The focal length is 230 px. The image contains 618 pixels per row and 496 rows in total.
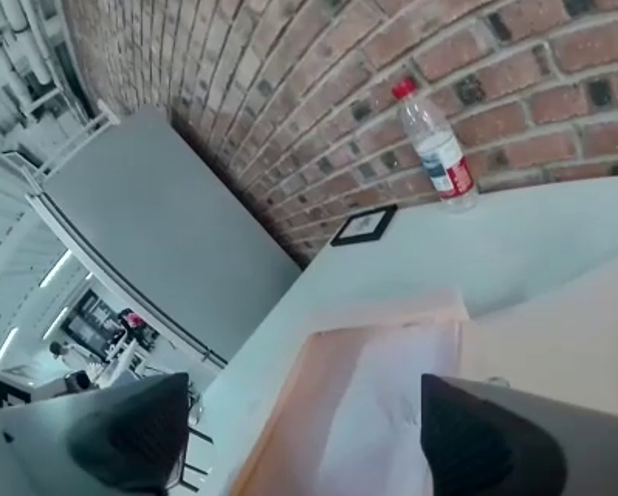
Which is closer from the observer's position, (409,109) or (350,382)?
(350,382)

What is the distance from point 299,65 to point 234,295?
746mm

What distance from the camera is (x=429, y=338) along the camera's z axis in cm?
24.2

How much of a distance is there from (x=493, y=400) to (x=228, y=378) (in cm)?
52.5

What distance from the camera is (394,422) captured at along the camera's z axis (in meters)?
0.193

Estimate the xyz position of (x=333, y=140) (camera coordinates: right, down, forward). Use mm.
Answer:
(56, -243, 507)

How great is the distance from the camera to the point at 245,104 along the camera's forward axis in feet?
1.879

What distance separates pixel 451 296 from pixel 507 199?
239 mm

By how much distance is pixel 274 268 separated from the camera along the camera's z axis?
942mm

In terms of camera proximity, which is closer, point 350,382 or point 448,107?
point 350,382

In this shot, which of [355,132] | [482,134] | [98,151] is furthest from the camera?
[98,151]

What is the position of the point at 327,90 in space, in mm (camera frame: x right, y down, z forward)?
(38, -310, 420)

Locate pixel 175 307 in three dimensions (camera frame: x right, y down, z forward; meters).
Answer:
(-0.464, 0.203, 0.729)

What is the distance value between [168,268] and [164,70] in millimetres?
695

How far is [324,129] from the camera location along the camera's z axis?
49.7 cm

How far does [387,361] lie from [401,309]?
70mm

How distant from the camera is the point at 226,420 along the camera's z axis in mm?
355

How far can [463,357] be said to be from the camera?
7.92 inches

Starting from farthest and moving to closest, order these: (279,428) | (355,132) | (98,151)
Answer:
1. (98,151)
2. (355,132)
3. (279,428)

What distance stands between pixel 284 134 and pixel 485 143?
454 mm

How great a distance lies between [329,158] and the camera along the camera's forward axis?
1.823ft

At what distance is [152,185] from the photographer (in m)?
0.711

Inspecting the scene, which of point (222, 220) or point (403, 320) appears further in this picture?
point (222, 220)
